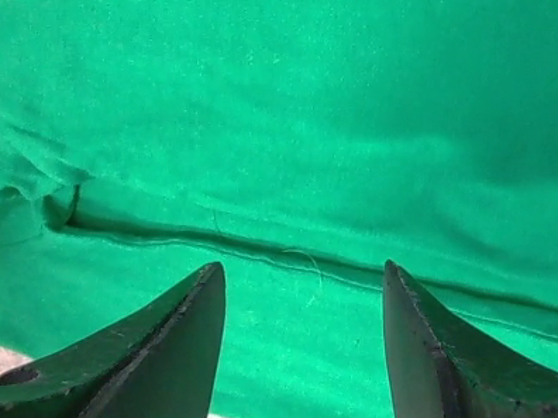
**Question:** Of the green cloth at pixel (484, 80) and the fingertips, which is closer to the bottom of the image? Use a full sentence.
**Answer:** The fingertips are nearer the bottom of the image than the green cloth at pixel (484, 80).

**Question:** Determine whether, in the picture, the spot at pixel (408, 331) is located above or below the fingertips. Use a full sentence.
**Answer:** In the picture, the spot at pixel (408, 331) is below the fingertips.

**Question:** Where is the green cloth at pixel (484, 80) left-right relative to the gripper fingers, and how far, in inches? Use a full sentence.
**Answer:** The sideways correction needed to align the end effector with the green cloth at pixel (484, 80) is 2.0 inches to the right.

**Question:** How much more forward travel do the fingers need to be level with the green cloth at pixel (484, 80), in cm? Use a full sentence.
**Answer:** The forward distance from the fingertips along the tool axis to the green cloth at pixel (484, 80) is 4.8 centimetres.

